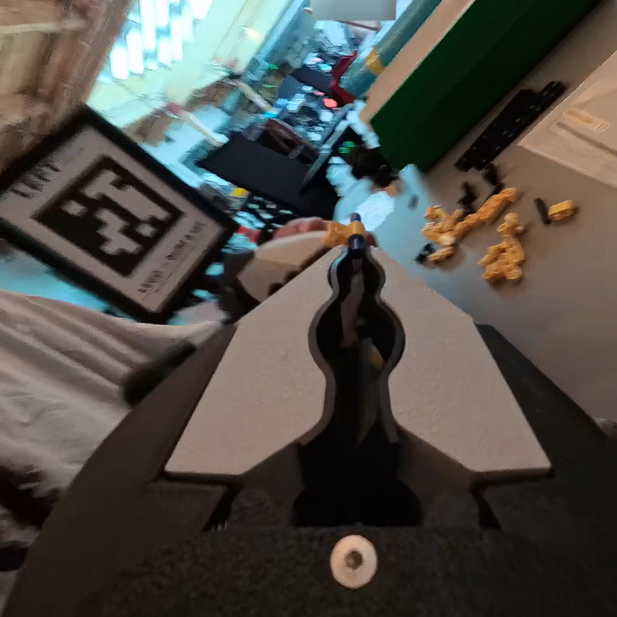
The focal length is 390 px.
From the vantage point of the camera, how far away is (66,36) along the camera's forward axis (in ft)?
15.005

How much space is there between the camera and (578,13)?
14.67 inches

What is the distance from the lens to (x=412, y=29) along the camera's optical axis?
896mm

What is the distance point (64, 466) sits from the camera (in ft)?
1.187

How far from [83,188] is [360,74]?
2.455ft

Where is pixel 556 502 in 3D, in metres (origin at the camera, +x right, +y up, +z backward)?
(0.038, -0.029, -0.056)

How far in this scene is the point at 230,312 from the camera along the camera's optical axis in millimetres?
291

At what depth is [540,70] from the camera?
0.389 meters

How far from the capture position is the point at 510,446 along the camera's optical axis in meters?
0.065

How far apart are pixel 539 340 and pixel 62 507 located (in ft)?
0.720

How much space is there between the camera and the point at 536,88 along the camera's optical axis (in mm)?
378

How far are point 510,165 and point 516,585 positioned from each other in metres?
0.370

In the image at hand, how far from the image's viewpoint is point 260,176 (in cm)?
146.6

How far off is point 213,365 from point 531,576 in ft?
0.217

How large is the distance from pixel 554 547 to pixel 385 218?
0.497 meters

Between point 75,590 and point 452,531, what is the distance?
4.9cm

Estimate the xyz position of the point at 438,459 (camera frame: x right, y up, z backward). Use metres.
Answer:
(0.022, -0.025, -0.065)

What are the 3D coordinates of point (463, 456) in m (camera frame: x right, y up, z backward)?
(0.027, -0.025, -0.064)
